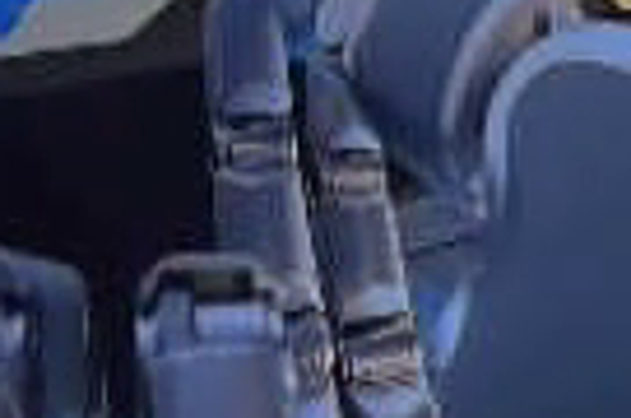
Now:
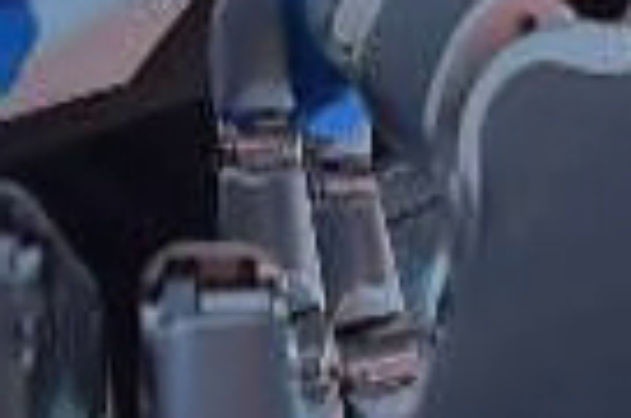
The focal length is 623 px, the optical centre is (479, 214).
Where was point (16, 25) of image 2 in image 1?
out of view
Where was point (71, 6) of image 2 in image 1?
out of view
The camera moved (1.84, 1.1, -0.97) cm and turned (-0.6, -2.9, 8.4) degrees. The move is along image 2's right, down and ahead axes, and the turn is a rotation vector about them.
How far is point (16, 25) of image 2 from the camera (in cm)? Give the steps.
In image 1: out of view, so can't triangulate
Depth ≈ 20.2 cm
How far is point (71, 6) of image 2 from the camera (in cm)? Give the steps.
In image 1: out of view, so can't triangulate
Depth ≈ 24.7 cm
